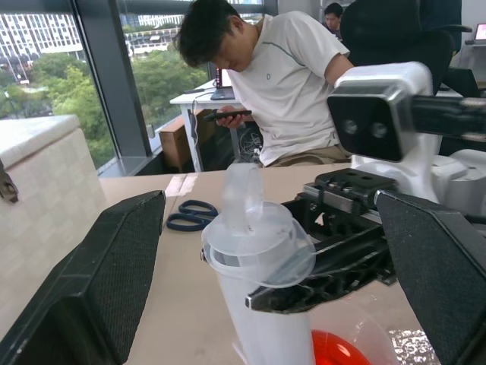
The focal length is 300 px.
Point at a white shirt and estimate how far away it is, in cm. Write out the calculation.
Pixel: (284, 87)
Edge pixels: (274, 17), (314, 148)
Apparent size = sqrt((314 - 274)^2 + (148 - 17)^2) = 137 px
Real size: about 43.8 cm
Distance from the camera = focal length * real size / apparent size = 300 * 43.8 / 137 = 95.9 cm
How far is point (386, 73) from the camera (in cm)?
14.3
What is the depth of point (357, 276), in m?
0.128
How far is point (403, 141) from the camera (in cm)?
13.6
